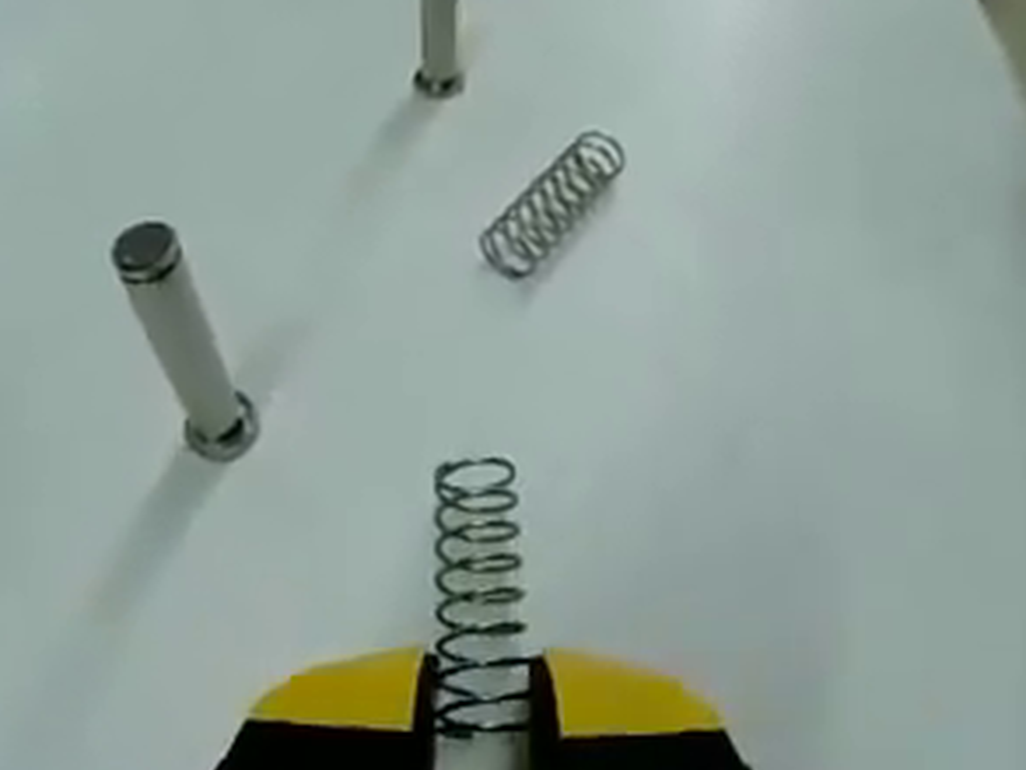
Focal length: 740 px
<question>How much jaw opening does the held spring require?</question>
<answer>0.017 meters</answer>
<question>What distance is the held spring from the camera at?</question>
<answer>0.138 meters</answer>
